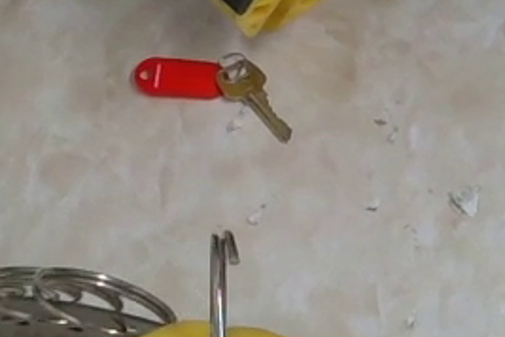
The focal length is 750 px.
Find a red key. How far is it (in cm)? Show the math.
Pixel: (165, 78)
Edge pixels: (135, 77), (216, 77)
Size in the image = 216 - 135 = 81 px
Real size: about 4.2 cm
Depth = focal length * real size / size in the image = 750 * 4.2 / 81 = 38.9 cm
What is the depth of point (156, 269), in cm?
33.4
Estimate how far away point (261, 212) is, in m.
0.35
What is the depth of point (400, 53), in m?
0.39
